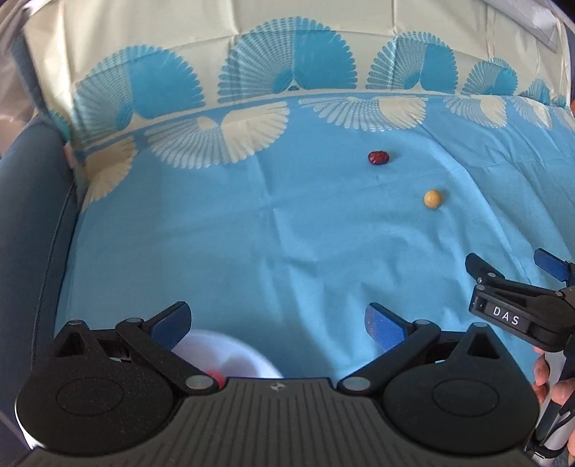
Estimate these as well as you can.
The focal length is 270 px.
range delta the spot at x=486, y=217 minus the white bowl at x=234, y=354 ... 0.071 m
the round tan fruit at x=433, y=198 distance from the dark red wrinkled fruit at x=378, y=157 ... 0.101 m
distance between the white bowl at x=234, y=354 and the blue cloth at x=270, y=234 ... 0.151 m
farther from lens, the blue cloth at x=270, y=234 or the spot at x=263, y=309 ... the blue cloth at x=270, y=234
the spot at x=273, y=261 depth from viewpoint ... 0.306 m
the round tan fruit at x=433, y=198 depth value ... 0.314 m
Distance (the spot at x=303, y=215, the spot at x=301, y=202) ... 0.022 m
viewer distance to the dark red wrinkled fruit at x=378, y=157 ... 0.360 m
